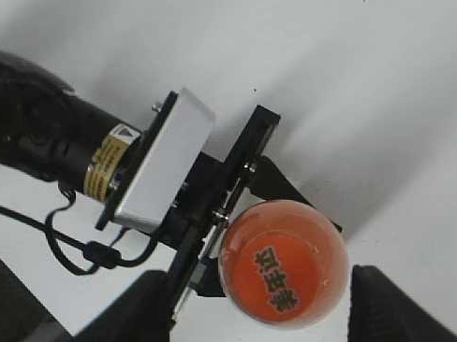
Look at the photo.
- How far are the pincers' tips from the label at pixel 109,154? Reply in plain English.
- The straight-line distance between the gripper tips and the label at pixel 109,154 is 19.9 centimeters.
